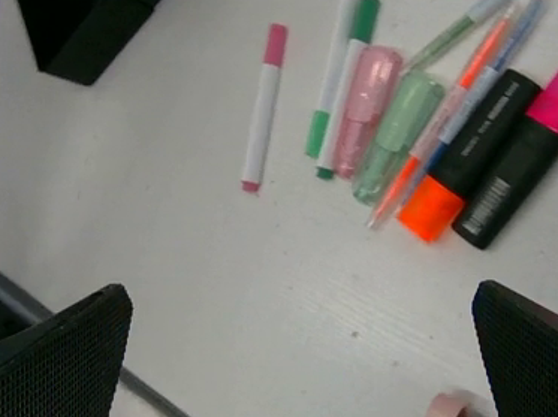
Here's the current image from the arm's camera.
If you stood beside the camera facing the same way as the lens, which side is the pink highlighter at x=379, y=63 on, right or left? -> right
If a scanner swept across the photo starting from its right edge, which would it reach first, the pink highlighter at x=379, y=63 or the blue pen at x=531, y=14? -> the blue pen
Counting pixel rows from the top of the image, which of the blue pen at x=531, y=14 or the green highlighter at x=419, y=96 has the lower row index? -> the blue pen
After turning the printed photo 180 degrees, which side of the green highlighter at x=419, y=96 is the blue pen at x=531, y=14 on, right or left? -> left
